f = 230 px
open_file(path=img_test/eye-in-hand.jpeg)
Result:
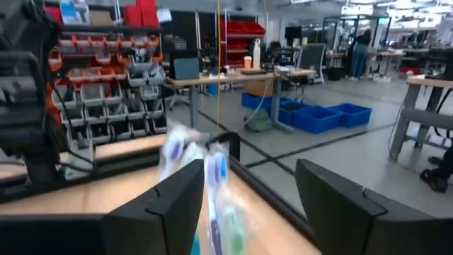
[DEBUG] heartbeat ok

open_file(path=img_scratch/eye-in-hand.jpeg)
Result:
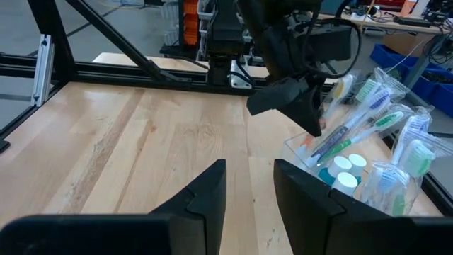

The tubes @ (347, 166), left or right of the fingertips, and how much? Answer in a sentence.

Laterally, the tubes @ (347, 166) lie away from the gripper tips by 138 mm to the right.

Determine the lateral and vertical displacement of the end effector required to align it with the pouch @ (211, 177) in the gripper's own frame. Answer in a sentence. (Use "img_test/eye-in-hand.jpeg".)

The end effector points straight at the pouch @ (211, 177) after shifting 27 mm to the left and 76 mm down.

